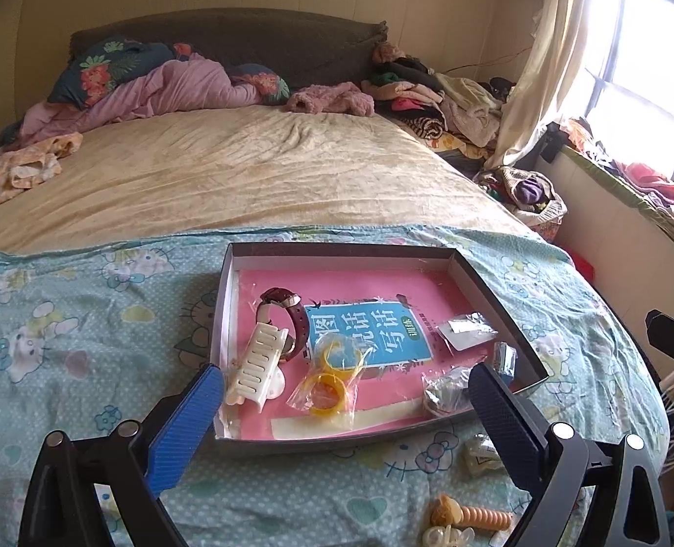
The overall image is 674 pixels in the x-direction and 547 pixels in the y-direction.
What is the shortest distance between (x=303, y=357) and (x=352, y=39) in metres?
2.000

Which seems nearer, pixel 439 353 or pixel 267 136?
pixel 439 353

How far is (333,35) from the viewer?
4.781 ft

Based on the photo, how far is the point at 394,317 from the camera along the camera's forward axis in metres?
0.315

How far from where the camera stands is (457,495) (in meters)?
0.177

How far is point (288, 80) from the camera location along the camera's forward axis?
1.531 m

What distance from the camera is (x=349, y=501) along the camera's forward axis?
0.165 meters

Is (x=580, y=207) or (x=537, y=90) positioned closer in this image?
(x=537, y=90)

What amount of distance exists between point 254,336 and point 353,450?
0.116m

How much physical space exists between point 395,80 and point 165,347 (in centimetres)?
172.4

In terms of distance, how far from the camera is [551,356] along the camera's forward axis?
29.8 cm

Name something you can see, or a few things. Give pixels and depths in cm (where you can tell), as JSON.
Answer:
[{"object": "shallow box", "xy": [491, 296], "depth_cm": 32.8}, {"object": "maroon watch", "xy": [290, 310], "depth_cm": 21.4}, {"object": "bed", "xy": [246, 168], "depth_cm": 57.9}, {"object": "orange spiral hair tie", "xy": [477, 513]}, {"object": "white strap", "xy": [259, 364], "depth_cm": 20.6}]

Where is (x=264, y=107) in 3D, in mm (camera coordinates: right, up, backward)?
(-328, 747, -1189)

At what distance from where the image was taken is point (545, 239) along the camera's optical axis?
51.08 inches

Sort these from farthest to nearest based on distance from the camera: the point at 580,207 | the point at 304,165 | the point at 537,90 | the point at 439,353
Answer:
the point at 580,207, the point at 537,90, the point at 304,165, the point at 439,353

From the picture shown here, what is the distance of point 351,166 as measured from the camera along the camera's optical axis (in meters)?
0.700

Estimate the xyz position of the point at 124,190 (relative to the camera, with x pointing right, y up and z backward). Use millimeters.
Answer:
(-404, 162, -455)

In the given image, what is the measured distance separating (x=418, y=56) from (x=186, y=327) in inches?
94.21
